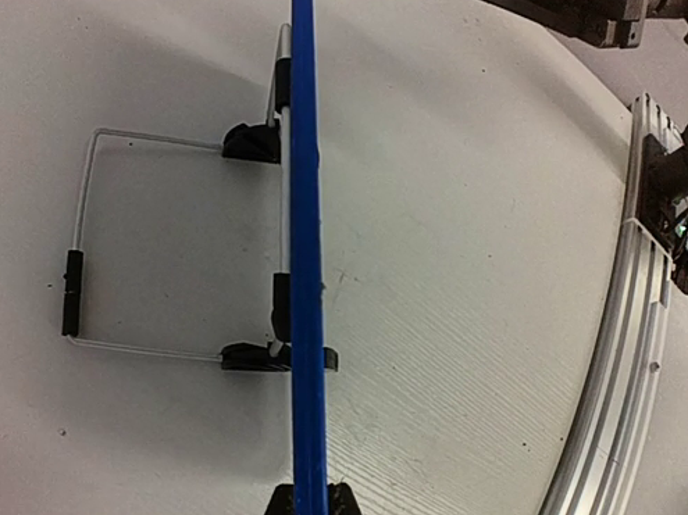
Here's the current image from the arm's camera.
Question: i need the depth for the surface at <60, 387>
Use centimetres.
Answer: 24.3 cm, roughly.

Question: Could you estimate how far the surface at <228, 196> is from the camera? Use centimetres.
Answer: Maybe 33.3 cm.

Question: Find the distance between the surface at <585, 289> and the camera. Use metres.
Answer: Its depth is about 0.445 m.

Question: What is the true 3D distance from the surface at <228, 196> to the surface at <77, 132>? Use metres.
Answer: Looks like 0.128 m.

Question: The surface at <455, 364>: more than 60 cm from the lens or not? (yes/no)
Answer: No

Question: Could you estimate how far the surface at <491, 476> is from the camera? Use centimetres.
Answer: It's roughly 33.0 cm from the lens.

